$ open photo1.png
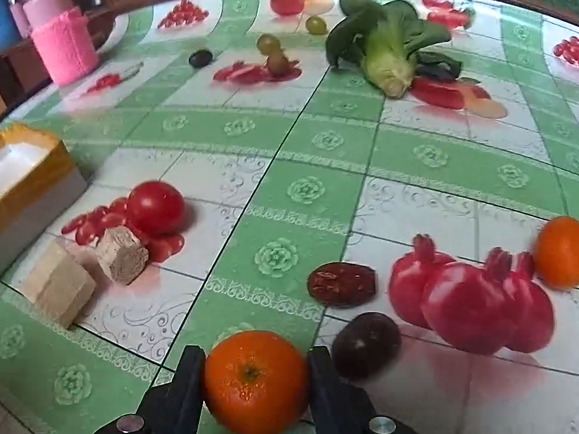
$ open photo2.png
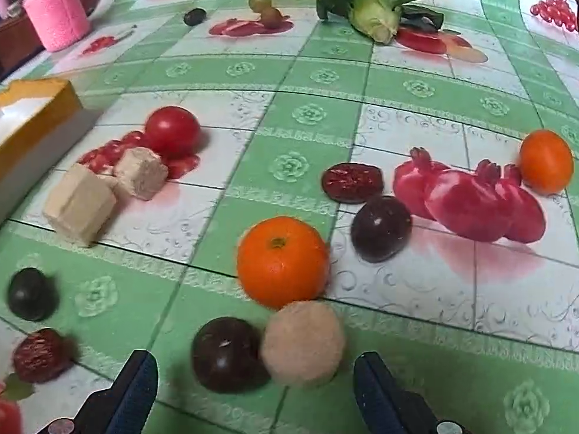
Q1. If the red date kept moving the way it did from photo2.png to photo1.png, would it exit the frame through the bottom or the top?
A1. the bottom

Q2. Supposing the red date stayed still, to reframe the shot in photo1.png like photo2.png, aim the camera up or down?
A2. down

